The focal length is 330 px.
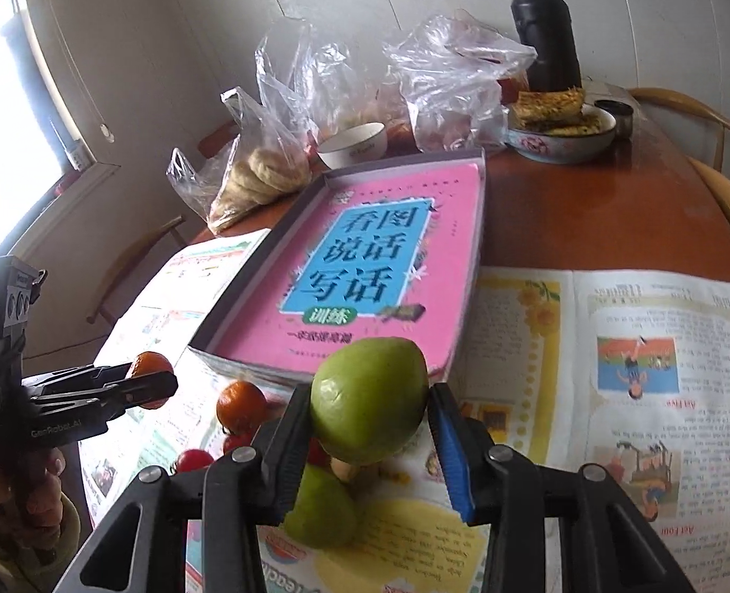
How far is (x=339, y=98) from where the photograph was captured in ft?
1.541

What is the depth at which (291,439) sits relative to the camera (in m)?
0.082

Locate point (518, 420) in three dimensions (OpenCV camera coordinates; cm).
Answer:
(8.8, 7.1, 16.2)

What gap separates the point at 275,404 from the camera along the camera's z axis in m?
0.231

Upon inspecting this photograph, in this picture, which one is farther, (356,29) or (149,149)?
(149,149)

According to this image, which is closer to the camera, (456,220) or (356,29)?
(456,220)

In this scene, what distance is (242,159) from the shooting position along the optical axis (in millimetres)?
462

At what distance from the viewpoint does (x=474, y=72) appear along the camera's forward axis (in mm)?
308

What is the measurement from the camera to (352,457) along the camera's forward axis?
0.324 ft

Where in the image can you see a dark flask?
(547, 28)

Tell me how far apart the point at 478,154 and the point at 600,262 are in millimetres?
194

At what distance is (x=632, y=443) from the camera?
0.121 metres

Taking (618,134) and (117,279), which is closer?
(618,134)

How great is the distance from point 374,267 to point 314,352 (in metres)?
0.094

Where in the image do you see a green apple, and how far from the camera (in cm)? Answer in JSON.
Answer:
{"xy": [370, 404], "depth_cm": 9.6}

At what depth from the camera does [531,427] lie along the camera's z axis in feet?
0.513

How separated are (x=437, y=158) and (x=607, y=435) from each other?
344mm

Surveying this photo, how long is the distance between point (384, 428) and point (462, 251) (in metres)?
0.200

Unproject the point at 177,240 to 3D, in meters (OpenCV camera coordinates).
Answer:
(-0.674, -0.205, 1.016)
